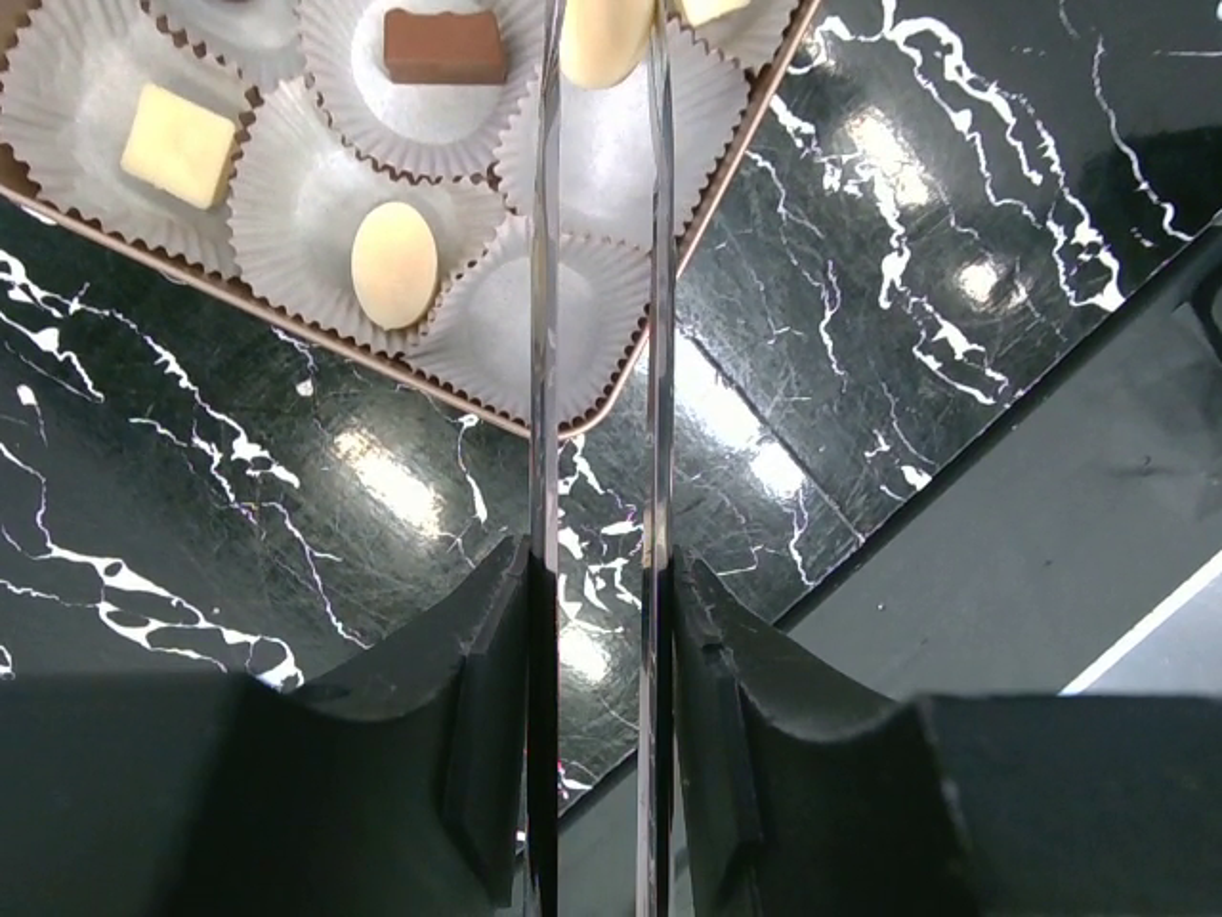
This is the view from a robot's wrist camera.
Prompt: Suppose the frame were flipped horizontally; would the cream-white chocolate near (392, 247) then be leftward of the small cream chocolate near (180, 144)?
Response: Yes

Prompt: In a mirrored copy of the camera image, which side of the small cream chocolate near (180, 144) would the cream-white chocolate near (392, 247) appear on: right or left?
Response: Left

